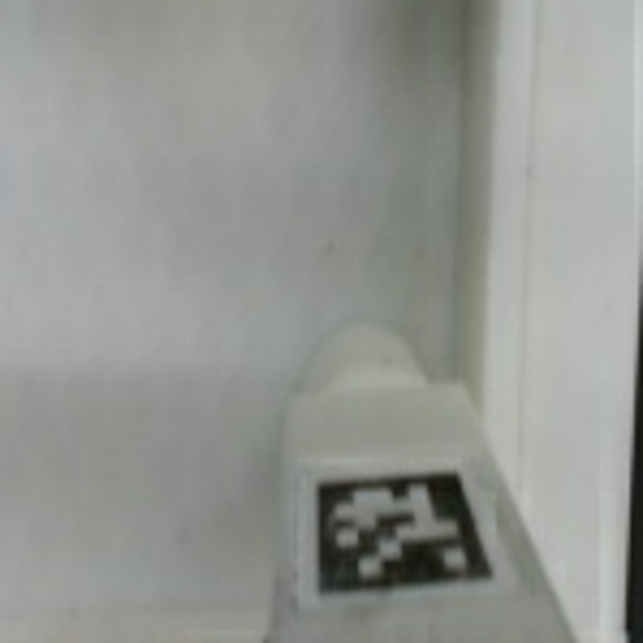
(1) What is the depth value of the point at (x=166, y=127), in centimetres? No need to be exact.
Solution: Its depth is about 14 cm.
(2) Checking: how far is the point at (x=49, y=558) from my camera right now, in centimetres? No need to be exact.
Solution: About 15 cm from the camera.
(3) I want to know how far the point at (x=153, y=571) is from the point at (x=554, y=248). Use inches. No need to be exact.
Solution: It's about 4 in.
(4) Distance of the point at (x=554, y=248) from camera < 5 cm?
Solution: no
